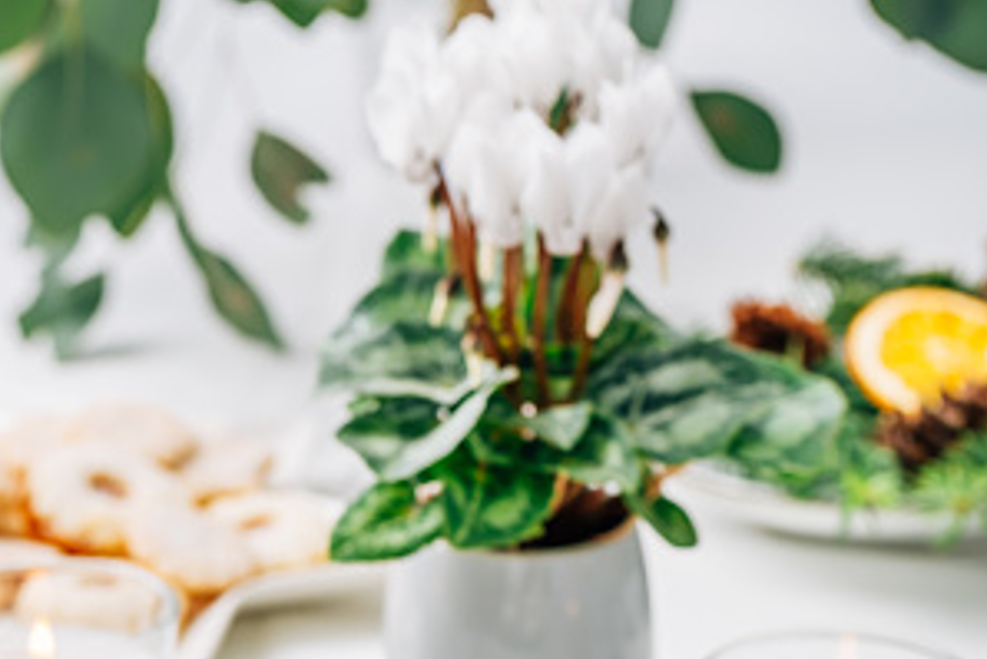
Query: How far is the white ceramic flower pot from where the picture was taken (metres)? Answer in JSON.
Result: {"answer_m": 1.2}
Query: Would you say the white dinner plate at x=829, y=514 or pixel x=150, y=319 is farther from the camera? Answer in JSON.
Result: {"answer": "pixel x=150, y=319"}
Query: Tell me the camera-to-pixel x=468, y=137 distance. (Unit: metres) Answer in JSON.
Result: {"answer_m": 1.1}
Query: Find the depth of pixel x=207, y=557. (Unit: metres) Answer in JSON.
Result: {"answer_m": 1.4}
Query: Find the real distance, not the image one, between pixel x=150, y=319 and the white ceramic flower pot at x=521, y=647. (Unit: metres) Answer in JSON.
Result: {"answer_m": 0.6}
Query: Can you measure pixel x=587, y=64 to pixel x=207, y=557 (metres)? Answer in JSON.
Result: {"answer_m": 0.3}
